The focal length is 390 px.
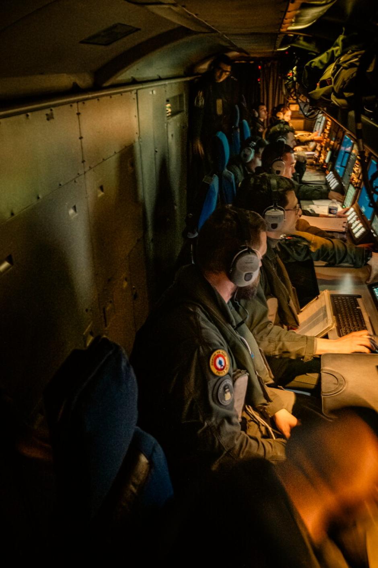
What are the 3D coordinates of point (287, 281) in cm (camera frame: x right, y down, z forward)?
(72, -2, 287)

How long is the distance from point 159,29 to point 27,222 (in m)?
1.29

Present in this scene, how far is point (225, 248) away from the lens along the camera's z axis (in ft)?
6.06

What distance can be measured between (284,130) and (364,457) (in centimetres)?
531

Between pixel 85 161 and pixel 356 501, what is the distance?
6.97ft

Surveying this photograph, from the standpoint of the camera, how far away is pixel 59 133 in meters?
1.79

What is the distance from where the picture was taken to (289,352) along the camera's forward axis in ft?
7.43

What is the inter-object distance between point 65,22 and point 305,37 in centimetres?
349

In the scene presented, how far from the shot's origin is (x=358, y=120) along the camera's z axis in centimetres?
224

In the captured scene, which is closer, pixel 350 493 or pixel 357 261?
pixel 350 493

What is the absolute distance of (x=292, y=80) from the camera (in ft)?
23.6

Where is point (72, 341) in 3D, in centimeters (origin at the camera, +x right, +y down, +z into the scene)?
(-61, 30, 204)

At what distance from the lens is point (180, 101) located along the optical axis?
466 cm

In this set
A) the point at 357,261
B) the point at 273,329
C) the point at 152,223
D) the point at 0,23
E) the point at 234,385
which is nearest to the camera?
the point at 0,23

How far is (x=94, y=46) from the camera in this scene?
5.76 feet

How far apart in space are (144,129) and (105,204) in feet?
3.69

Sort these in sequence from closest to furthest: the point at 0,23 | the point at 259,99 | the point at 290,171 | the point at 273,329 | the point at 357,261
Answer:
the point at 0,23
the point at 273,329
the point at 357,261
the point at 290,171
the point at 259,99

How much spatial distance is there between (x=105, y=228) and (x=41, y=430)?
1.29m

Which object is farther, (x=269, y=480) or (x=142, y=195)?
(x=142, y=195)

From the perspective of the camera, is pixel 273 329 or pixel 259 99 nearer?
pixel 273 329

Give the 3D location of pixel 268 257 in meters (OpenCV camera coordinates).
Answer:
(0.54, -0.18, 2.69)

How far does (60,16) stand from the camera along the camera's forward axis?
1.18m

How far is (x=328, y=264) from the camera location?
3.26 m
